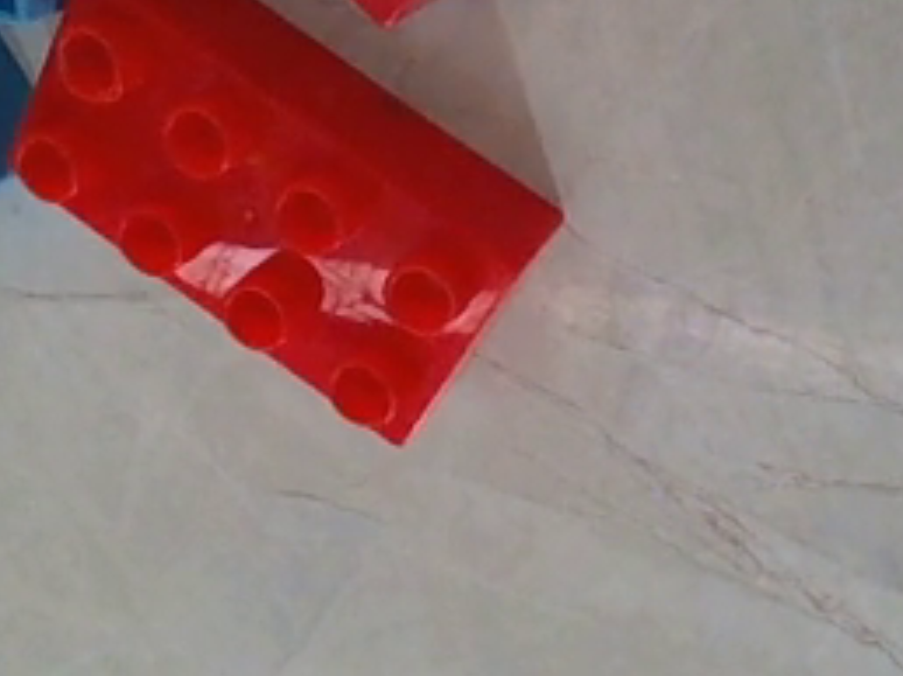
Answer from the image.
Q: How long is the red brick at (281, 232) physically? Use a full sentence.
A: From one end to the other, the red brick at (281, 232) is roughly 61 mm.
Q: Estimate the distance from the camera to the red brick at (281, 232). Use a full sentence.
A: The range from the camera to the red brick at (281, 232) is 162 mm.
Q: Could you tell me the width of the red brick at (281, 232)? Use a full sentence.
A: Width-wise, the red brick at (281, 232) comes in at 35 mm.
